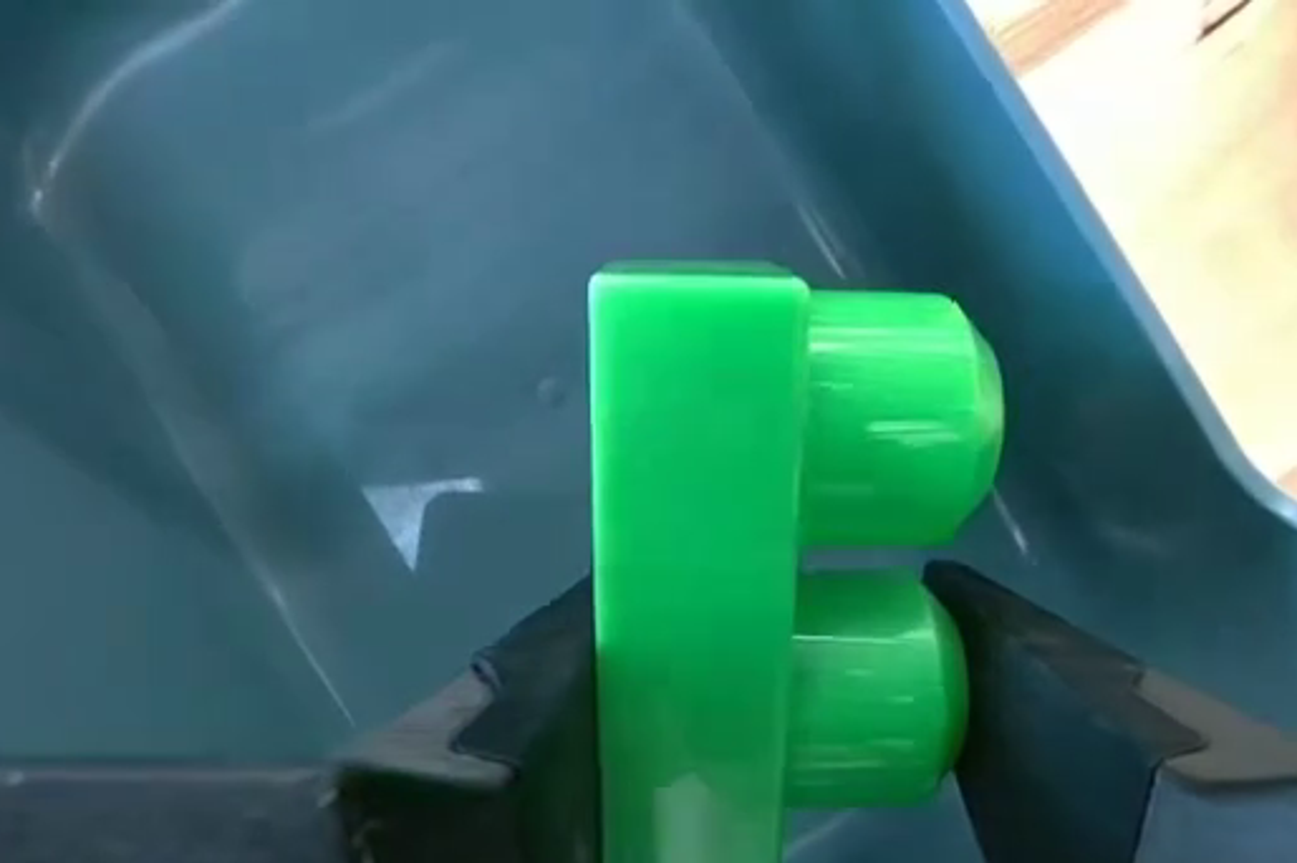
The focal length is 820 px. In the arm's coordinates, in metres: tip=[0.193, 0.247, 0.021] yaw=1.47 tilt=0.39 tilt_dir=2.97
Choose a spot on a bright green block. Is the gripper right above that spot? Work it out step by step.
Bright green block: pixel (760, 581)
Going straight down, the gripper lands at: (793, 604)
Offset right in the picture ≈ -0.008 m
Offset up in the picture ≈ 0.006 m
Picture right, in the arm's axes = (cos(yaw), sin(yaw)) = (cos(1.47), sin(1.47)) = (0.101, 0.995)
Picture up, in the arm's axes = (-sin(yaw), cos(yaw)) = (-0.995, 0.101)
Move = offset right × picture right + offset up × picture up = -0.008 × (0.101, 0.995) + 0.006 × (-0.995, 0.101) = (-0.007, -0.007) m
New position = tip + move = (0.193, 0.247) + (-0.007, -0.007) = (0.186, 0.240) m
Length of the move = √((-0.007)² + (-0.007)²) = 0.010 m
Lined up (within 0.02 m)? 0.010 < 0.02, so yes
